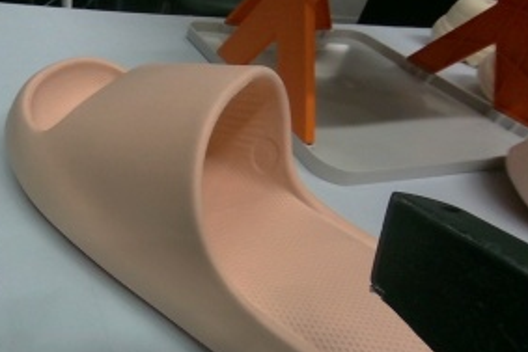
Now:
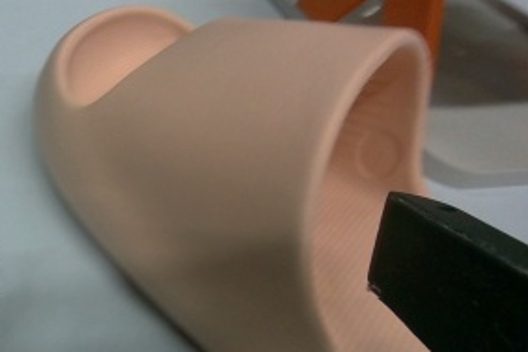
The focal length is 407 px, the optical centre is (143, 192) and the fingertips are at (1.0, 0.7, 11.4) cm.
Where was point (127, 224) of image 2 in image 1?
[87, 216]
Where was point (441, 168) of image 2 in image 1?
[329, 170]
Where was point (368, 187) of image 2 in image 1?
[261, 179]
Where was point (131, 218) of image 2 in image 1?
[89, 210]
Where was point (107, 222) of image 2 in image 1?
[71, 217]
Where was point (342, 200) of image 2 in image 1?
[246, 192]
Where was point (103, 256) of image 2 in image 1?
[79, 251]
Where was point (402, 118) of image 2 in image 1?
[276, 127]
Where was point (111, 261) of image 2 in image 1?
[86, 256]
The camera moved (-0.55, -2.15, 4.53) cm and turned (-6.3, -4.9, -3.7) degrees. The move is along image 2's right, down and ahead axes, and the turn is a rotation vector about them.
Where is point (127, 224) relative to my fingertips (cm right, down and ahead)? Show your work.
Same point in image 1: (87, 216)
Lens distortion: small
Corrected for the turn = (87, 216) rotated by (6.3, 4.9, 3.7) degrees = (122, 169)
Parallax in y = 169 - 224 = -55 px
Pixels from centre = 169 - 192 = -23 px
Depth = (focal length * move down - pixels from centre * move ahead) / parallax = (407 * (-2.15) - (-23) * 4.53) / (-55) = (-875.05 - (-104.19)) / (-55) = -770.86 / (-55) = 14.0 cm
Right of the camera = (x - centre x) * depth / focal length = (127 - 143) * 14.0 / 407 = -0.6 cm
Down from the camera = (y - centre y) * depth / focal length = (224 - 192) * 14.0 / 407 = 1.1 cm
From the fingertips = (right, down, depth) - fingertips = (-0.6, 1.1, 14.0) - (1.0, 0.7, 11.4) = (-1.6, 0.4, 2.6) cm
Between the fingers? no
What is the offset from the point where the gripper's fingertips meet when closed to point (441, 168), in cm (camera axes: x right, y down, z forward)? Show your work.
Same point in image 1: (329, 170)
Lens distortion: small
Corrected for the turn = (329, 170) rotated by (6.3, 4.9, 3.7) degrees = (378, 137)
Parallax in x = 378 - 441 = -63 px
Pixels from centre = 378 - 143 = 235 px
Depth = (focal length * move right - pixels from centre * move ahead) / parallax = (407 * (-0.55) - 235 * 4.53) / (-63) = (-223.85 - 1064.55) / (-63) = -1288.4 / (-63) = 20.5 cm
Right of the camera = (x - centre x) * depth / focal length = (441 - 143) * 20.5 / 407 = 15.0 cm
Down from the camera = (y - centre y) * depth / focal length = (168 - 192) * 20.5 / 407 = -1.2 cm
From the fingertips = (right, down, depth) - fingertips = (15.0, -1.2, 20.5) - (1.0, 0.7, 11.4) = (14.0, -1.9, 9.1) cm
Between the fingers? no
